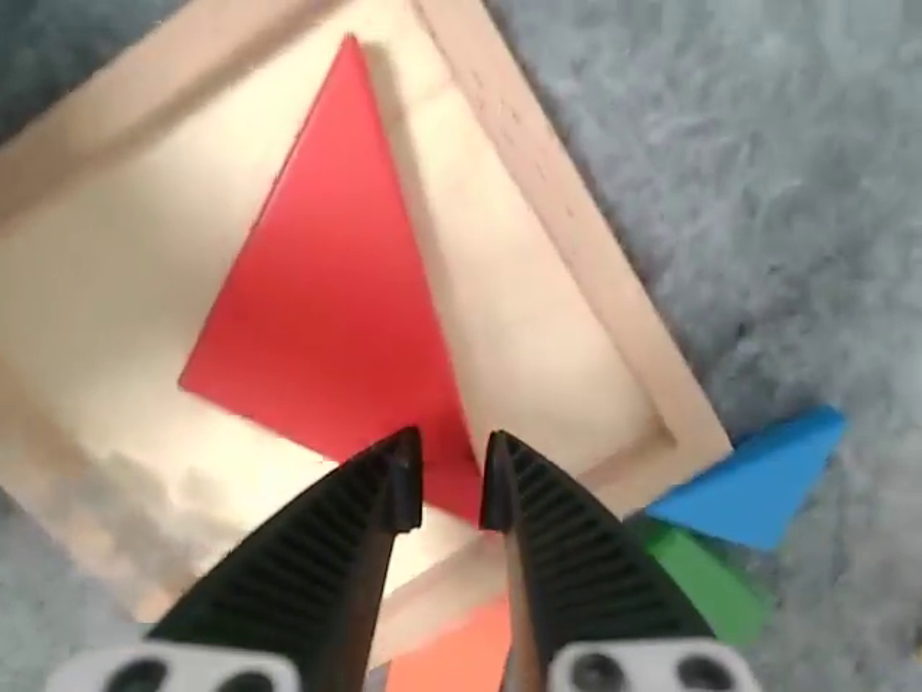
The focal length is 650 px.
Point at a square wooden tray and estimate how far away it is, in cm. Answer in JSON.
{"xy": [133, 191], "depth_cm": 11.8}
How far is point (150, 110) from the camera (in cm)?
10.9
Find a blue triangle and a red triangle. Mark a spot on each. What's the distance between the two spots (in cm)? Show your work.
Blue triangle: pixel (744, 500), depth ≈ 13.7 cm
Red triangle: pixel (321, 345), depth ≈ 12.3 cm
Gap in the image plane ≈ 9.1 cm
Depth gap = 13.7 - 12.3 = 1.4 cm
Distance = √(gap in the image plane² + depth gap²) = √(9.1² + 1.4²) = 9.2 cm
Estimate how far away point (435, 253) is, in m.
0.124
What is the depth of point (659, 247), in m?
0.129
